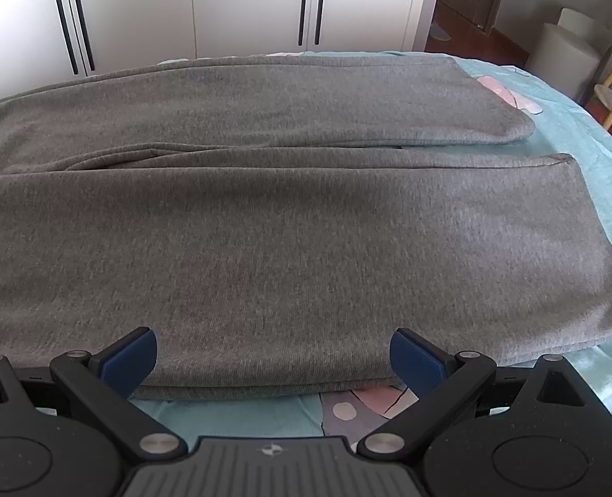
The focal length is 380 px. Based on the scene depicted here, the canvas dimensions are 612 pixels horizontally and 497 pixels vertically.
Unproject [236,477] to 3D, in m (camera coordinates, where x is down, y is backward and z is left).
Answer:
(0.034, -0.048, 0.010)

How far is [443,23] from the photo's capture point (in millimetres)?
2183

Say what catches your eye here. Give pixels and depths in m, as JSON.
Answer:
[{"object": "grey round bin", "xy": [564, 49], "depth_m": 1.232}]

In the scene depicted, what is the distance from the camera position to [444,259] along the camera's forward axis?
12.28 inches

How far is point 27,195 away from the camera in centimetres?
28.6

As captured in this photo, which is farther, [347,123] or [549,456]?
[347,123]

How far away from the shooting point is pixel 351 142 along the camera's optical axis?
0.377 metres

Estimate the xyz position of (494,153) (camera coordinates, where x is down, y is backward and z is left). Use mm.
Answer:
(-113, -405, -229)

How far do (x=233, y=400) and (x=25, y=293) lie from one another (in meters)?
0.199

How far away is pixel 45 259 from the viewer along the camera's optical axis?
273 mm

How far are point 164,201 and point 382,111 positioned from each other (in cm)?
27.1

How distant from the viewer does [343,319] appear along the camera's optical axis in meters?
0.271

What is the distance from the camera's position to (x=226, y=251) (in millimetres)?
299

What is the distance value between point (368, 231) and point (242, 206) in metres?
0.111

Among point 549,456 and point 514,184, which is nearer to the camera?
point 549,456

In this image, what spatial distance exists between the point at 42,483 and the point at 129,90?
20.41 inches

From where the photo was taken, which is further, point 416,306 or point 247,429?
point 416,306

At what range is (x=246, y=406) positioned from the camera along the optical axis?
0.232m
